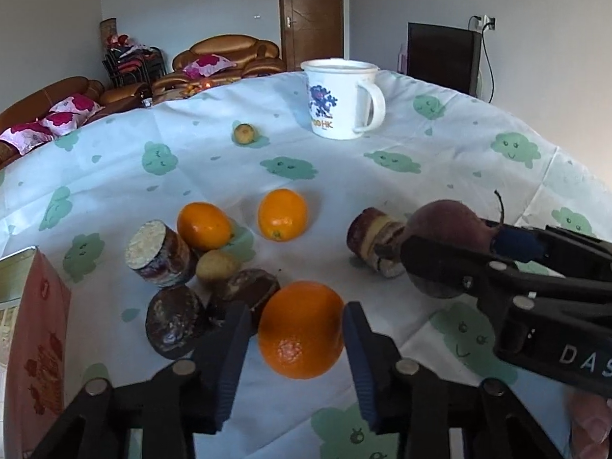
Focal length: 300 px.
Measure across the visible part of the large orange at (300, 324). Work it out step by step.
True span ~ 4.5 cm
Edge pixels: (300, 379), (301, 280)
Span in the image = sqrt((301 - 300)**2 + (379 - 280)**2) = 99 px
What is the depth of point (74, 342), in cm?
15.0
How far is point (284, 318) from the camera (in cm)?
12.2
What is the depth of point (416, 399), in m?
0.062
